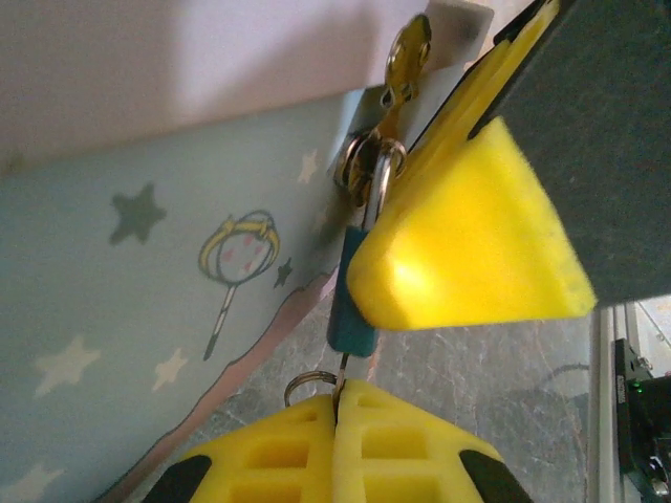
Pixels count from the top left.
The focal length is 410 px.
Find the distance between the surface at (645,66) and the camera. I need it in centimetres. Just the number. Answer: 6.2
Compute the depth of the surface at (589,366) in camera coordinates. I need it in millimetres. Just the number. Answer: 401
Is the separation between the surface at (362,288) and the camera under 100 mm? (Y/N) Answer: Y
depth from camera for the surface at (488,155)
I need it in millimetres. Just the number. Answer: 65
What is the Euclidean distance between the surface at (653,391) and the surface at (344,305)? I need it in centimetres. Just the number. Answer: 45.6
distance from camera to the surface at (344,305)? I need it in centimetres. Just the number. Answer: 8.2
